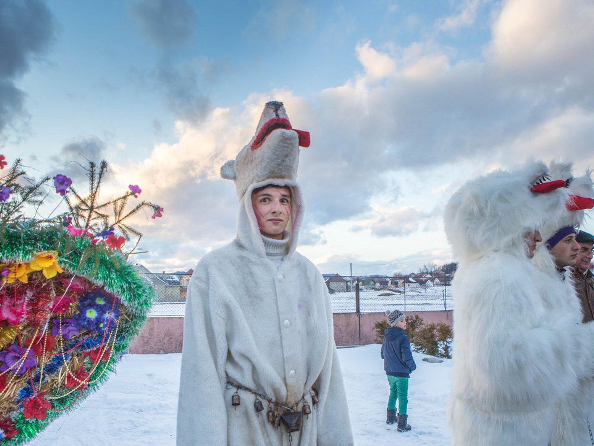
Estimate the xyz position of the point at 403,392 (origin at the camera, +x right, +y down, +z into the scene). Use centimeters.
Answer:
(137, 218, 471)

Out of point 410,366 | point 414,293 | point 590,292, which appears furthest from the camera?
point 414,293

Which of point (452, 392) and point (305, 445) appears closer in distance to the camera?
point (305, 445)

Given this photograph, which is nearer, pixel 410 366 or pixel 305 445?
pixel 305 445

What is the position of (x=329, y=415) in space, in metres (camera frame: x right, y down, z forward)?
(0.16, 0.95, 1.79)

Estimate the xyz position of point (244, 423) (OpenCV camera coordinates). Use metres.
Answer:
(-0.23, 0.88, 1.59)

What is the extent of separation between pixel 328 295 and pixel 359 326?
8728mm

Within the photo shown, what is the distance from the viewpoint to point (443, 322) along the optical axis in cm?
1113

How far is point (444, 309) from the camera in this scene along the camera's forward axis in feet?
38.6

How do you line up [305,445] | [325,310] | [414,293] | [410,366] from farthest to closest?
[414,293] > [410,366] > [325,310] > [305,445]

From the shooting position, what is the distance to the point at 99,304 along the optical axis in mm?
1866

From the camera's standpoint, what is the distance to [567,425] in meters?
2.26

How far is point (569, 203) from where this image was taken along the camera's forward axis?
9.02 feet

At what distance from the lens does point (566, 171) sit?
287 cm

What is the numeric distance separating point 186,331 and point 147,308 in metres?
0.54

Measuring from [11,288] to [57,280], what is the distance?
0.19 meters

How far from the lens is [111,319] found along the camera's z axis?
191cm

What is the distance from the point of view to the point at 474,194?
91.7 inches

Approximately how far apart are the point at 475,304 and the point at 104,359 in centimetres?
207

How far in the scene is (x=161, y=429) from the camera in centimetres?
449

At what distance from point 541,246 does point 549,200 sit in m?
0.56

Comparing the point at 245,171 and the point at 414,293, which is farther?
the point at 414,293

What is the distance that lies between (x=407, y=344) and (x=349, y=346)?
18.2 feet
